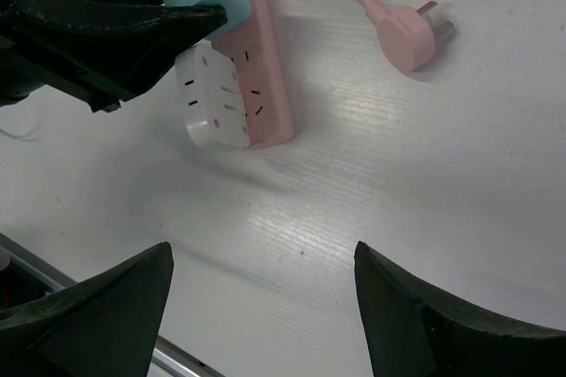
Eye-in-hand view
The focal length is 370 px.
Q: After trading the spots of the white adapter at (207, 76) and the plug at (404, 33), which way would the white adapter have moved in the picture, left or right?
A: right
Q: Loading items starting from the right side of the image, is the white adapter loaded after or before the plug?
A: after
